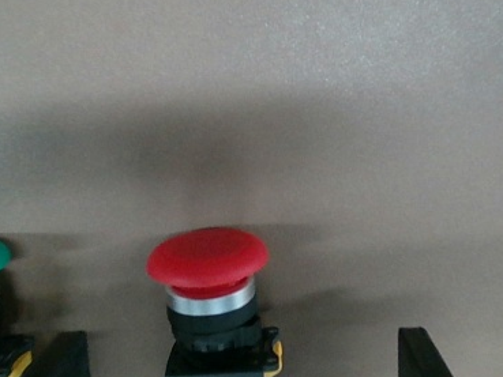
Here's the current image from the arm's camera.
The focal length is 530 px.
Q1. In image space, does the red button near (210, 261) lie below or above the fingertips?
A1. The red button near (210, 261) appears above the fingertips in the shot.

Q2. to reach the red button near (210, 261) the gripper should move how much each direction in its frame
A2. Head 0.4 inches to the left, 0.9 inches up and 0.2 inches forward.

